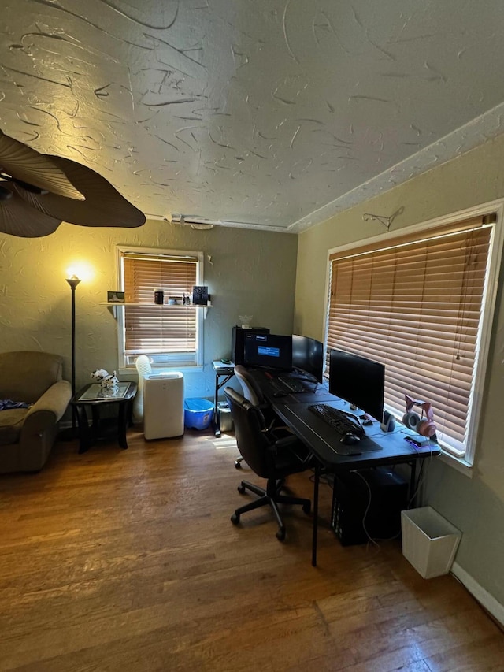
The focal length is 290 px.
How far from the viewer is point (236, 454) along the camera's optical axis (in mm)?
3012

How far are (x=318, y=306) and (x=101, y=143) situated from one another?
97.1 inches

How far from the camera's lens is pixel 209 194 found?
8.39 feet

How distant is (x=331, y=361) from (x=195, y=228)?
2318 millimetres

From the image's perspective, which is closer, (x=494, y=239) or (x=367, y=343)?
(x=494, y=239)

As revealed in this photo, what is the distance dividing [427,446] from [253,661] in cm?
138

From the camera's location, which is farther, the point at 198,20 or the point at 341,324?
the point at 341,324

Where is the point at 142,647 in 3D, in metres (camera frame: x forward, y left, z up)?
(1.31, 0.50, -1.41)

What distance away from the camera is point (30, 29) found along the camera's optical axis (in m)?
1.00

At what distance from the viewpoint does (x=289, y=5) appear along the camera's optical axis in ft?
2.95

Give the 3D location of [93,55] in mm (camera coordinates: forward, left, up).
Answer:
(1098, 598, 1057)

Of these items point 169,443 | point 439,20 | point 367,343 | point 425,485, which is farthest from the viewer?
point 169,443

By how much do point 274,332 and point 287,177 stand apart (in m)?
2.18

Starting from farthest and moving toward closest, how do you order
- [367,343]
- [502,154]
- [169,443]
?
[169,443] → [367,343] → [502,154]

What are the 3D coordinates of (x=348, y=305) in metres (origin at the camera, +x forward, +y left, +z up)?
(2.81, -0.93, 0.30)

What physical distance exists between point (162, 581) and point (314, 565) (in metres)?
0.89

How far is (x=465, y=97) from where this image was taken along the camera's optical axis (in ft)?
4.07

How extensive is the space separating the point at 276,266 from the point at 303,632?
3.40m

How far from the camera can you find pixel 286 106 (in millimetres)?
1357

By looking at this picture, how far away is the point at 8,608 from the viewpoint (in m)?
1.46

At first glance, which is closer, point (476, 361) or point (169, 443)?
point (476, 361)

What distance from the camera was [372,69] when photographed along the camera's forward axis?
3.68 ft

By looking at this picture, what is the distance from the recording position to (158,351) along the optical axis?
11.9ft
